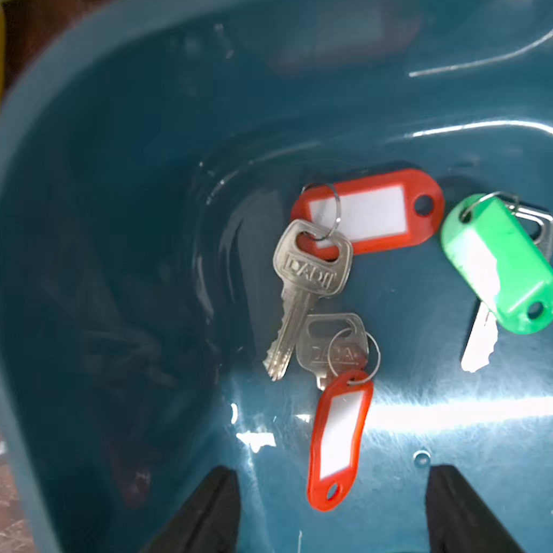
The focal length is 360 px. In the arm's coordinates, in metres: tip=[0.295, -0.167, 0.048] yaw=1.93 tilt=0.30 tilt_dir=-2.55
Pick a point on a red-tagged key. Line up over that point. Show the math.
Red-tagged key: at (339, 424)
Where the gripper would land: (336, 428)
Gap right in the picture ≈ 0.001 m
Gap up in the picture ≈ 0.001 m
Picture right, in the arm's axes = (cos(yaw), sin(yaw)) = (cos(1.93), sin(1.93)) = (-0.352, 0.936)
Picture up, in the arm's axes = (-sin(yaw), cos(yaw)) = (-0.936, -0.352)
Move = gap right · picture right + gap up · picture up = 0.001 · (-0.352, 0.936) + 0.001 · (-0.936, -0.352) = (-0.001, 0.001) m
New position = tip + move = (0.295, -0.167) + (-0.001, 0.001) = (0.294, -0.166) m
Length of the move = √((-0.001)² + 0.001²) = 0.001 m
Already lined up (within 0.02 m)? 0.001 < 0.02, so yes
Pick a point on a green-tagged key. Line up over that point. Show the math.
Green-tagged key: at (496, 258)
Where the gripper would land: (336, 428)
Gap right in the picture ≈ 0.048 m
Gap up in the picture ≈ 0.053 m
Picture right, in the arm's axes = (cos(yaw), sin(yaw)) = (cos(1.93), sin(1.93)) = (-0.352, 0.936)
Picture up, in the arm's axes = (-sin(yaw), cos(yaw)) = (-0.936, -0.352)
Move = gap right · picture right + gap up · picture up = 0.048 · (-0.352, 0.936) + 0.053 · (-0.936, -0.352) = (-0.067, 0.026) m
New position = tip + move = (0.295, -0.167) + (-0.067, 0.026) = (0.228, -0.141) m
Length of the move = √((-0.067)² + 0.026²) = 0.072 m
Already lined up (within 0.02 m)? 0.072 ≥ 0.02, so no
